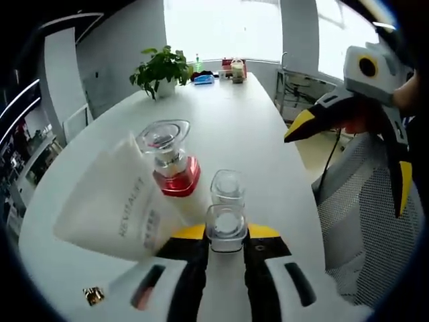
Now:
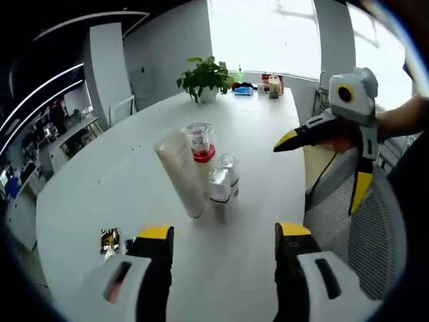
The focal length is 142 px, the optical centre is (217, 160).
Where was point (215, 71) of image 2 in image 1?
[172, 60]
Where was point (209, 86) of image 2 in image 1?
[166, 78]
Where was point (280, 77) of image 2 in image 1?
[243, 60]
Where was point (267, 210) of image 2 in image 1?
[277, 225]
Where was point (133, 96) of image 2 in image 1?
[86, 105]
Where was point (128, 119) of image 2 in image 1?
[83, 131]
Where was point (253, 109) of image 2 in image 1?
[217, 97]
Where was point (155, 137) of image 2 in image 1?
[110, 148]
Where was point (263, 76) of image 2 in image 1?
[224, 61]
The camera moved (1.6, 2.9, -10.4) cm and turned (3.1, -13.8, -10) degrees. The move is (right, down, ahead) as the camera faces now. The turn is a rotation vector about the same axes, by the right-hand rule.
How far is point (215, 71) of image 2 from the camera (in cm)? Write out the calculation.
Same point in image 1: (172, 60)
Lens distortion: too large to triangulate
Depth ≈ 77.8 cm
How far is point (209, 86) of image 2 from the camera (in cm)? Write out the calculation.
Same point in image 1: (166, 78)
Lens distortion: too large to triangulate
Depth ≈ 80.9 cm
